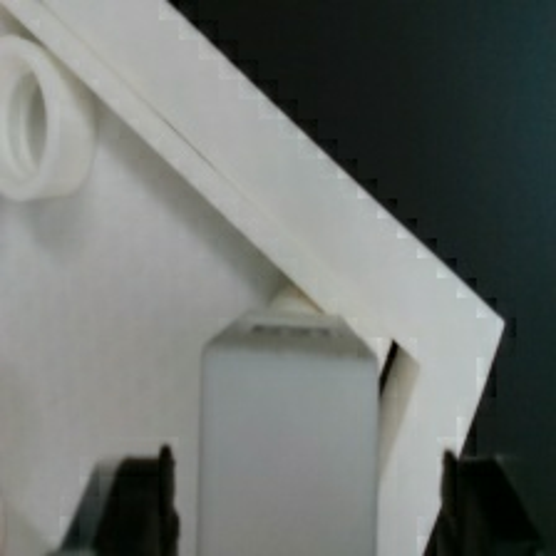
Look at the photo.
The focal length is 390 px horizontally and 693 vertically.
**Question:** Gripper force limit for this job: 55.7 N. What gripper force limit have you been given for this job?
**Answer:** The gripper force limit for this job is 55.7 N.

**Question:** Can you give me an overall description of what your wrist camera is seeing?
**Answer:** I see a pale panel-like object with a raised rim that comes to a corner, lying against a very dark surface. A white ring-shaped part stands on the panel, and a light grey block-like shape reaches up from the bottom of the view. Two dark finger-like shapes, probably my gripper's, show at the lower edge.

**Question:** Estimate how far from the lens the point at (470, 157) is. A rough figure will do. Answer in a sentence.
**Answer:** The distance from the camera to the point at (470, 157) comes out to 149 mm.

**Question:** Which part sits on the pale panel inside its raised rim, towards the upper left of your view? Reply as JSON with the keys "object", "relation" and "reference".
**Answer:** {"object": "white ring-shaped part", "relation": "on", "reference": "pale panel"}

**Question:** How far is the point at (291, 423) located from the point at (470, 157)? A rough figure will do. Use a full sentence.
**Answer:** The actual distance between the point at (291, 423) and the point at (470, 157) is close to 116 mm.

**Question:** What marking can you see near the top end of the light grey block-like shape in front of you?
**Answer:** A short dark slot-like mark

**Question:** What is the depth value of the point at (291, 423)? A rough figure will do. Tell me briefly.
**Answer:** The point at (291, 423) sits 66 mm from the camera.

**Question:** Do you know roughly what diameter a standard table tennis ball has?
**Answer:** About 40 mm

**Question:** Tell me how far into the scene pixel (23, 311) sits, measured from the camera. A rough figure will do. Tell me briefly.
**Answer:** The z-distance from the camera to pixel (23, 311) is 172 mm.

